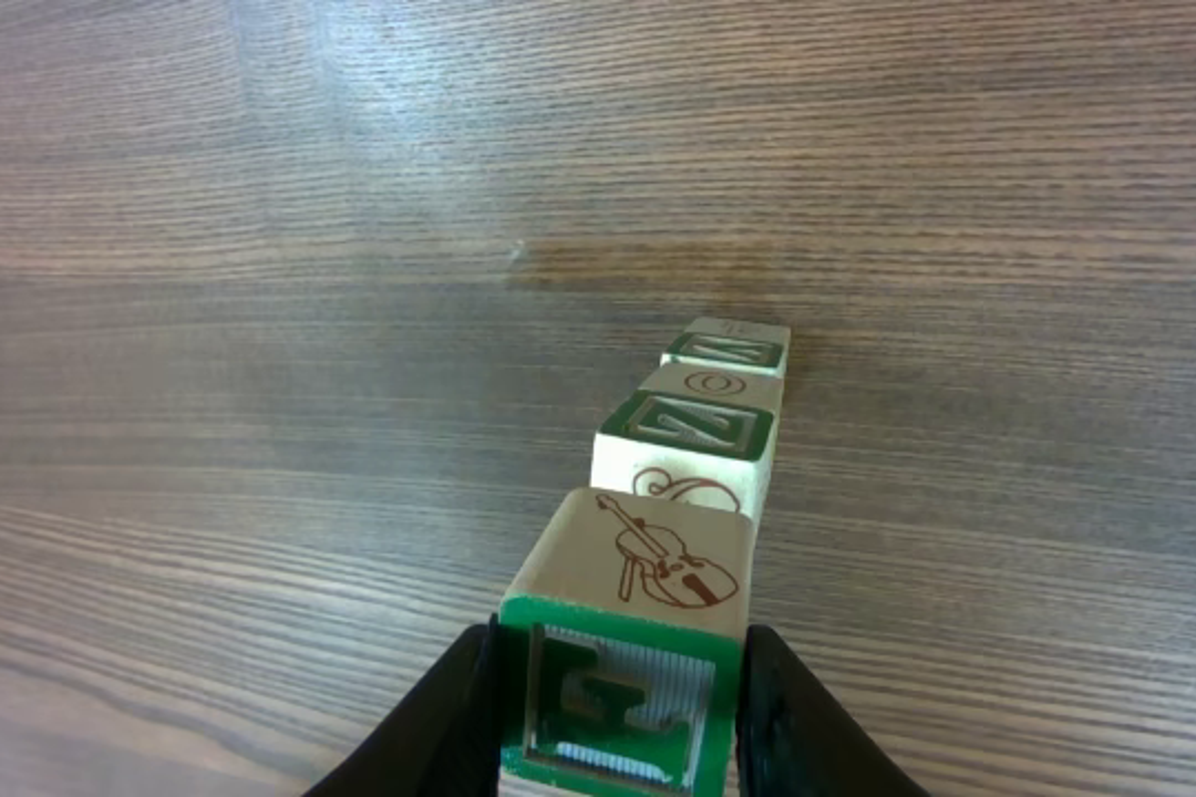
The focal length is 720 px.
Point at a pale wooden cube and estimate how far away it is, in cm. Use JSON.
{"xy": [685, 441], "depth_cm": 13.1}
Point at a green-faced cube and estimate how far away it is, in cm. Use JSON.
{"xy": [625, 596], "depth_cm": 8.9}
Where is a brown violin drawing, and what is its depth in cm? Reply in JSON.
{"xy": [685, 578], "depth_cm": 9.3}
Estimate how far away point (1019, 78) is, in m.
0.197
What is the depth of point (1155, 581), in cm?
22.4
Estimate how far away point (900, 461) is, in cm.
23.6
